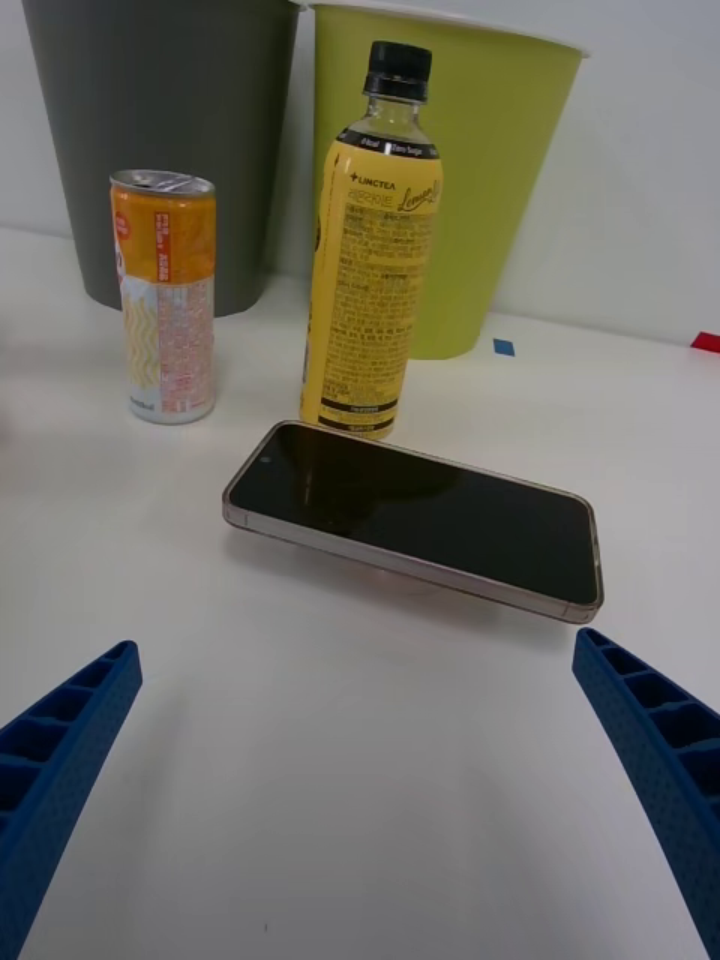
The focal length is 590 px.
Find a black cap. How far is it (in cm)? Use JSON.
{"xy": [398, 69], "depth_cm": 27.1}
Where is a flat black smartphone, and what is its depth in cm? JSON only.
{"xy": [414, 515], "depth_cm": 26.0}
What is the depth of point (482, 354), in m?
0.530
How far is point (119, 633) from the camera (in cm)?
23.2
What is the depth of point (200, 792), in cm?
18.8
